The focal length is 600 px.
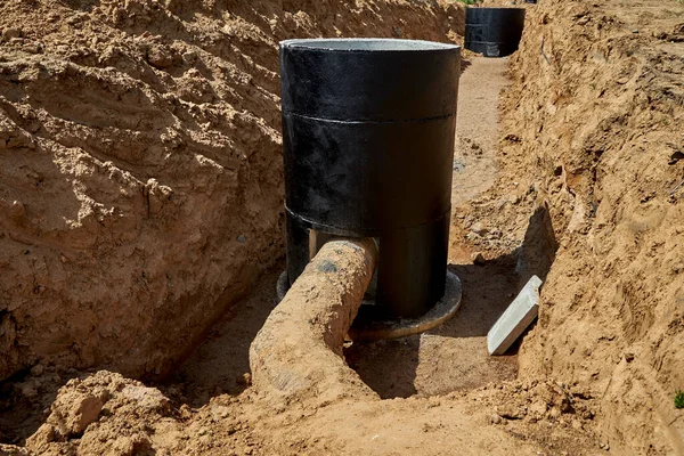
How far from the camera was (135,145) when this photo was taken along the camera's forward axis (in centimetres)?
549

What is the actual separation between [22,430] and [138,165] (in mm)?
2547

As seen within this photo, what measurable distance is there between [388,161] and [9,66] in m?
3.21

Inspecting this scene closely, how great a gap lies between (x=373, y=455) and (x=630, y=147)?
3055 millimetres

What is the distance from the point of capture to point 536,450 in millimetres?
2682

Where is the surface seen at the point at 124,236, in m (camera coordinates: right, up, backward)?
(-1.83, -0.07, -5.04)

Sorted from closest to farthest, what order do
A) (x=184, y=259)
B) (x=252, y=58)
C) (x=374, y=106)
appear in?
(x=374, y=106) → (x=184, y=259) → (x=252, y=58)

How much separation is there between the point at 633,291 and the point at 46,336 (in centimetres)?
398

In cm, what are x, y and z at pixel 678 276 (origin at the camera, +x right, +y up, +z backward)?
(174, -25, -310)

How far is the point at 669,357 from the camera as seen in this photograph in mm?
2777

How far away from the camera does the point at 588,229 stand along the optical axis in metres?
4.62

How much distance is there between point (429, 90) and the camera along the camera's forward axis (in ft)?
15.4

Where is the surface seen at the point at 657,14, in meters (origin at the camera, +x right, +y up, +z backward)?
(3.59, 2.43, -6.81)

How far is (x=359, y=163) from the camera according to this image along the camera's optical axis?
4777 millimetres

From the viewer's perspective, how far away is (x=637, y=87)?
15.7ft

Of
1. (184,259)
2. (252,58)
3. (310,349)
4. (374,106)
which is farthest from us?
(252,58)

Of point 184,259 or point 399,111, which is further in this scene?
point 184,259

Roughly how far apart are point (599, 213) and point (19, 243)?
4.29m

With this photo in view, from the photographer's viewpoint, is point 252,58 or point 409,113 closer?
point 409,113

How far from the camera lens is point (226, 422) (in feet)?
10.6

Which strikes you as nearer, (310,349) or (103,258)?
(310,349)

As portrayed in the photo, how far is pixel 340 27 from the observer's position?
439 inches

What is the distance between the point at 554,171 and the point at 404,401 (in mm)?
3767
